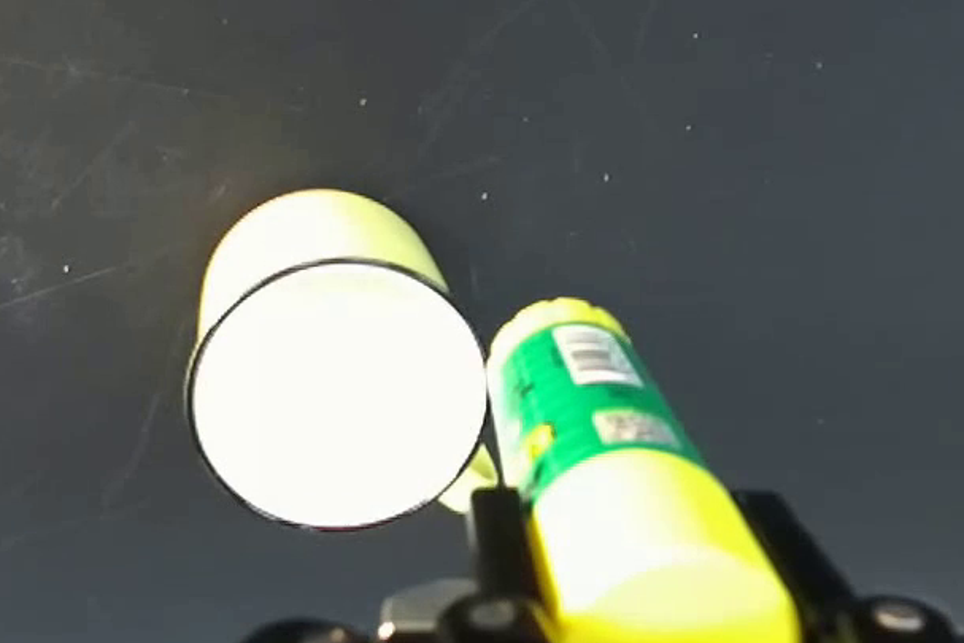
Which has the larger distance to the camera, the glue stick or the mug?
mug
Not the length, the width: how wide is the mug? Use centimeters. Just the number.
8.8
